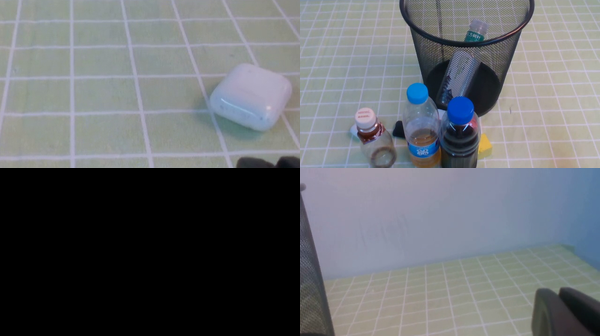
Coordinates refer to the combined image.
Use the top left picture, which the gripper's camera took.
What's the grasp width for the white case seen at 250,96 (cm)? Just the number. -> 4.3
